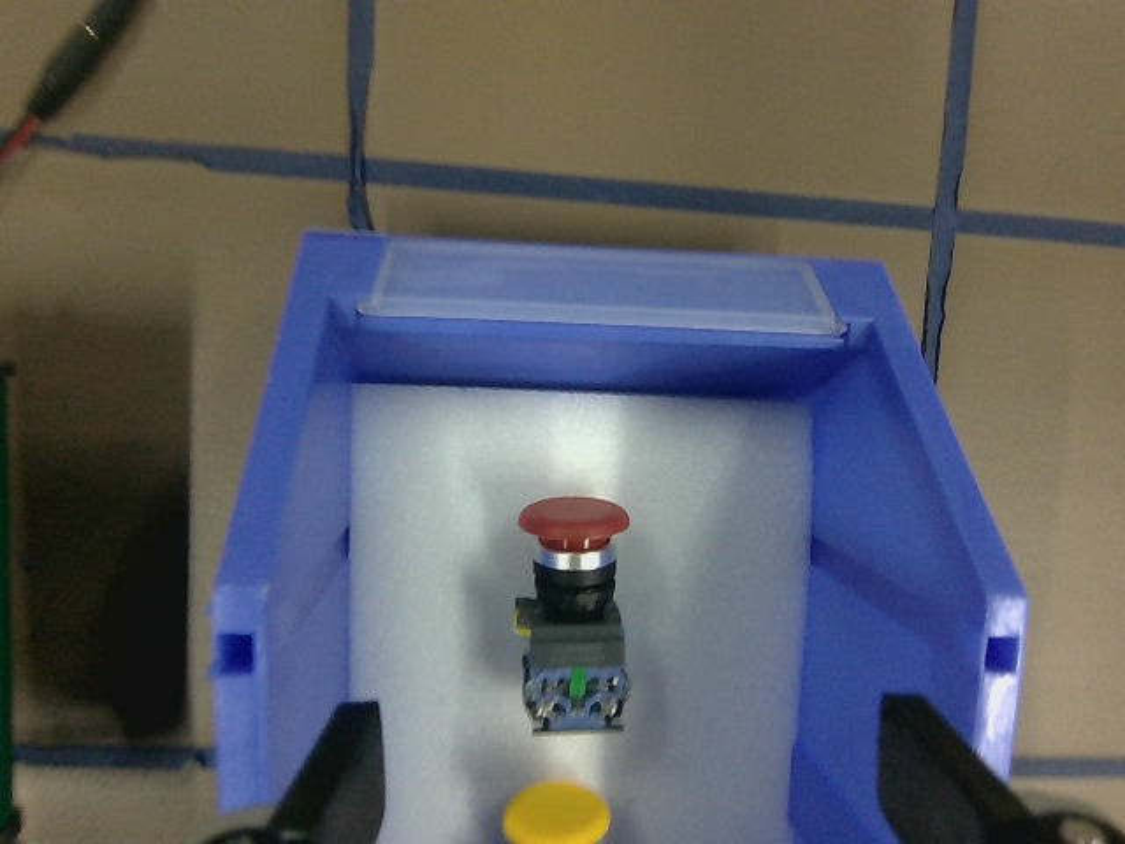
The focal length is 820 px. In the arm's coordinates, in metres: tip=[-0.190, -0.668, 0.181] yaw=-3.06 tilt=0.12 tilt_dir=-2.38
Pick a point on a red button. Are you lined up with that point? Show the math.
Red button: pixel (572, 605)
Going straight down, the gripper lands at: (570, 584)
Offset right in the picture ≈ 0.000 m
Offset up in the picture ≈ -0.008 m
Picture right, in the arm's axes = (cos(yaw), sin(yaw)) = (cos(-3.06), sin(-3.06)) = (-0.997, -0.082)
Picture up, in the arm's axes = (-sin(yaw), cos(yaw)) = (0.082, -0.997)
Move = offset right × picture right + offset up × picture up = 0.000 × (-0.997, -0.082) + (-0.008) × (0.082, -0.997) = (-0.001, 0.008) m
Target = tip + move = (-0.190, -0.668) + (-0.001, 0.008) = (-0.191, -0.660) m
Length of the move = √((-0.001)² + 0.008²) = 0.008 m
Lined up (within 0.02 m)? 0.008 < 0.02, so yes
